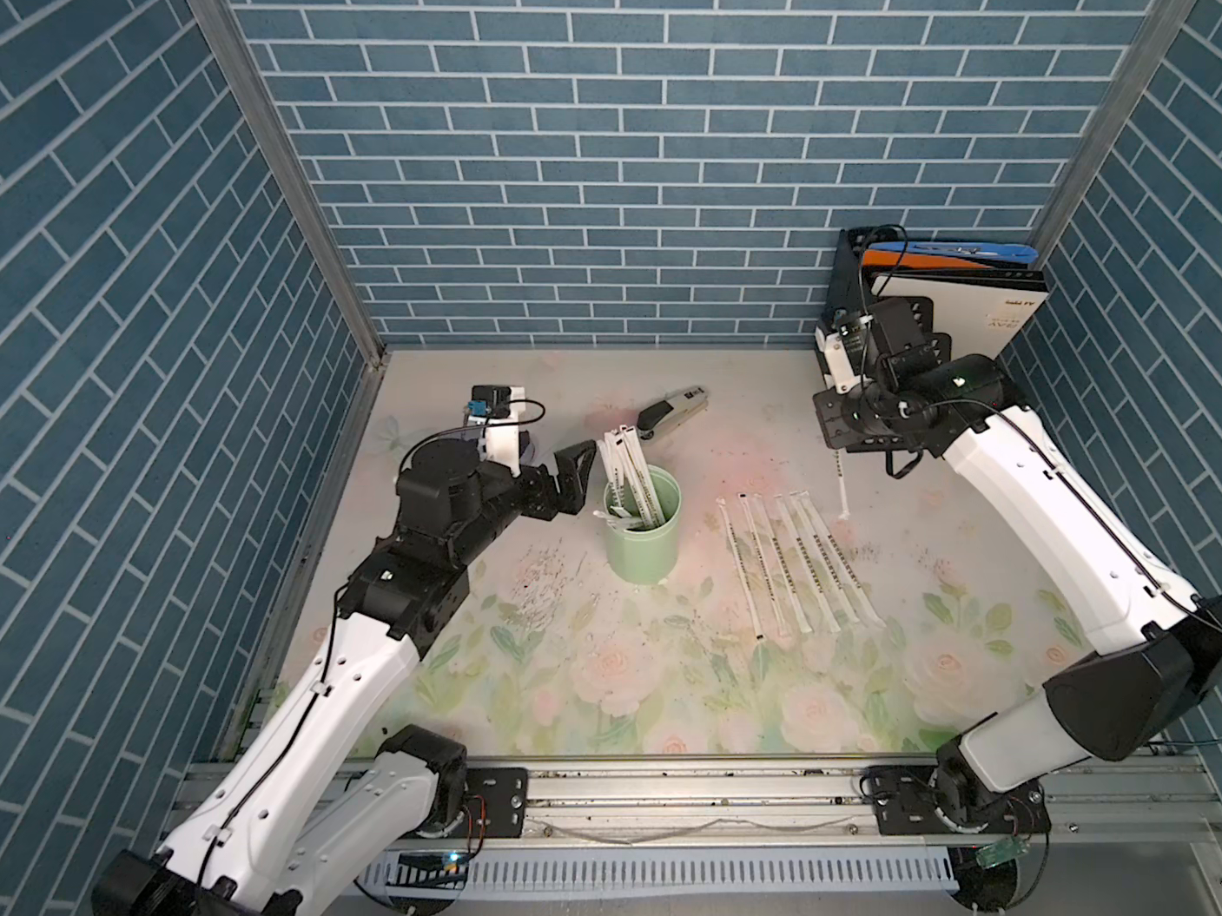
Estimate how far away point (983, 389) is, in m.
0.521
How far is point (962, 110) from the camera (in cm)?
92.5
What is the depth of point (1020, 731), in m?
0.573
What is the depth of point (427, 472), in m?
0.537
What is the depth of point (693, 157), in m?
0.971
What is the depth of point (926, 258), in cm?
99.1
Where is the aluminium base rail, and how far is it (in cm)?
(1090, 800), 77.3 cm
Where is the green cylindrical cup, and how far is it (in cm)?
(647, 555), 87.4 cm
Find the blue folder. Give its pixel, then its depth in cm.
(991, 255), 97.1 cm
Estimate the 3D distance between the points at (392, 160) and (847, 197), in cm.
71.5
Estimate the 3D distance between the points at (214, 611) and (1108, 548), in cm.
97.3
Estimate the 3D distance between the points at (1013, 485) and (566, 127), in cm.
76.6
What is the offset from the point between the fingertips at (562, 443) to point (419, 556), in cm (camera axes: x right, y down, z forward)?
-10.0, 9.0, -18.0
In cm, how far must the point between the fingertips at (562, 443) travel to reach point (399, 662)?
30.5
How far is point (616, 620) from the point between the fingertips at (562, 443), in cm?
30.9
